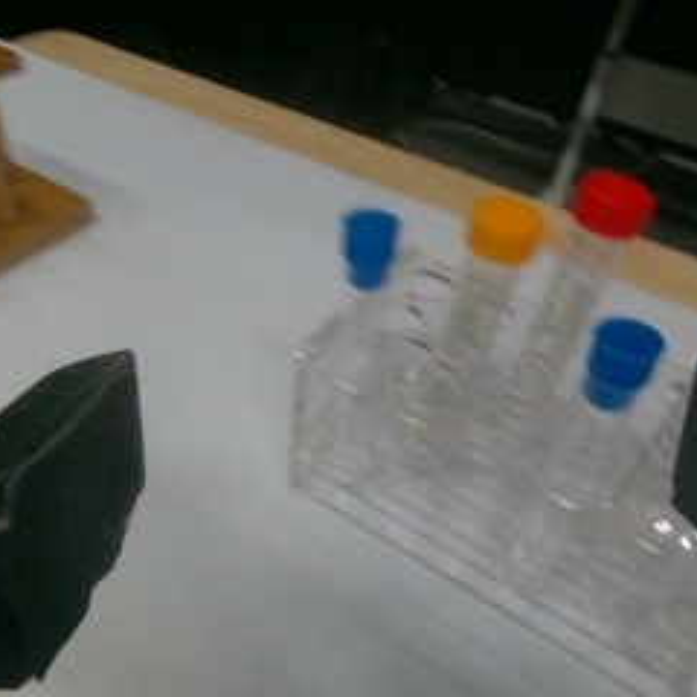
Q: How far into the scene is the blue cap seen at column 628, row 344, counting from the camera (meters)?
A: 0.158 m
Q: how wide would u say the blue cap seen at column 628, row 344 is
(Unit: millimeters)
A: 15 mm
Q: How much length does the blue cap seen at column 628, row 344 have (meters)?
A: 0.024 m
